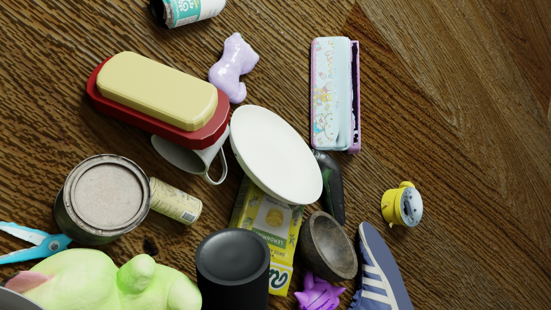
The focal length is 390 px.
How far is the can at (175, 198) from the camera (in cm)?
52.3
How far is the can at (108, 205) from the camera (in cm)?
44.5
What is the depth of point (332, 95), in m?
0.707
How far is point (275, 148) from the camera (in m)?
0.587
